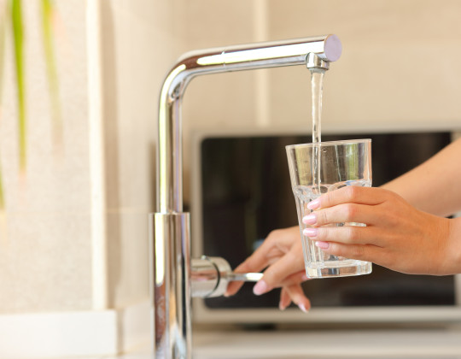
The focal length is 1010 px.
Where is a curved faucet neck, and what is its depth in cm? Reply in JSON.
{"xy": [213, 66], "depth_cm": 105.1}
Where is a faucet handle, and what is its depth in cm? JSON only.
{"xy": [215, 276], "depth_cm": 113.0}
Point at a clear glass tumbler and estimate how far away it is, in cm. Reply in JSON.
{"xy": [327, 179], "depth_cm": 95.3}
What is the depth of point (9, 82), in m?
1.280
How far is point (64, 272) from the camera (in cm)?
130.4
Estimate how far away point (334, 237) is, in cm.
93.4
